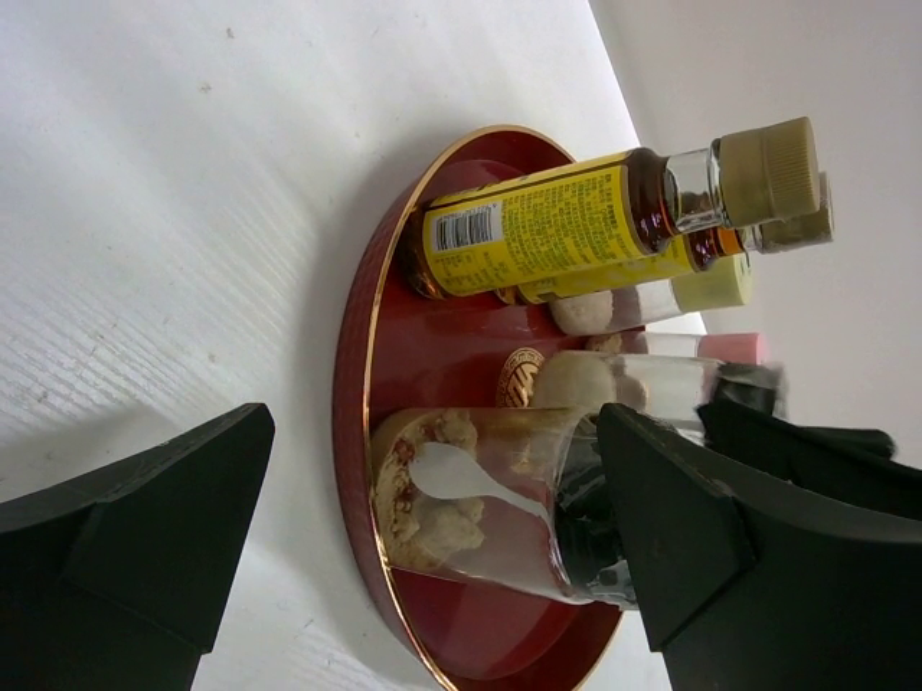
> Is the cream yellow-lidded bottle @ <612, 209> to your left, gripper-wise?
No.
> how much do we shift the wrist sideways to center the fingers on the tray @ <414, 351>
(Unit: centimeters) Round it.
From here, 1 cm to the left.
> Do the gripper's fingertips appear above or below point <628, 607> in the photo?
In the photo, the gripper's fingertips are above point <628, 607>.
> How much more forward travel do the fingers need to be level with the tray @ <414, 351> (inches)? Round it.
It's 3 in.
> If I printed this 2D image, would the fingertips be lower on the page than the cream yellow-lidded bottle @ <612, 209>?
Yes.
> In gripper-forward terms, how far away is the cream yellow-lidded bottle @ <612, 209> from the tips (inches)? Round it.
The cream yellow-lidded bottle @ <612, 209>: 3 in.
